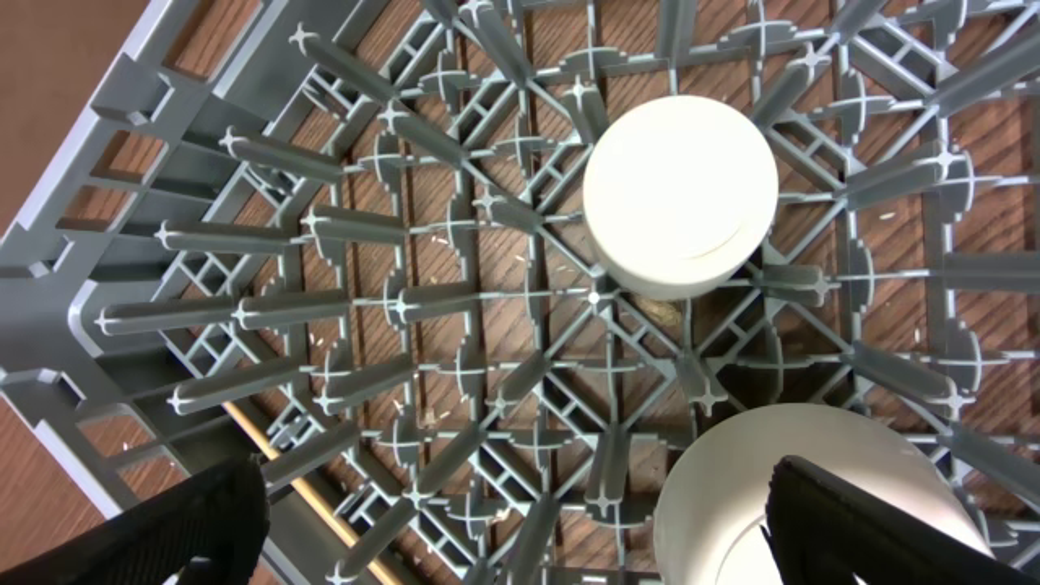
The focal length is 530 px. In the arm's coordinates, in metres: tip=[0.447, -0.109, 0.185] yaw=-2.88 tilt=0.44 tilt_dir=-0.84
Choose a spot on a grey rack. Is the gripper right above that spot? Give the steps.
Grey rack: at (77, 356)
Going straight down, the gripper lands at: (590, 344)
Gap right in the picture ≈ -0.268 m
Gap up in the picture ≈ -0.009 m
Picture right, in the arm's axes = (cos(yaw), sin(yaw)) = (cos(-2.88), sin(-2.88)) = (-0.966, -0.259)
Picture up, in the arm's axes = (-sin(yaw), cos(yaw)) = (0.259, -0.966)
Move = gap right · picture right + gap up · picture up = -0.268 · (-0.966, -0.259) + (-0.009) · (0.259, -0.966) = (0.257, 0.078) m
Goal = tip + move = (0.447, -0.109) + (0.257, 0.078) = (0.704, -0.031) m
Distance to move = √(0.257² + 0.078²) = 0.269 m
Lined up (within 0.02 m)? 0.269 ≥ 0.02, so no
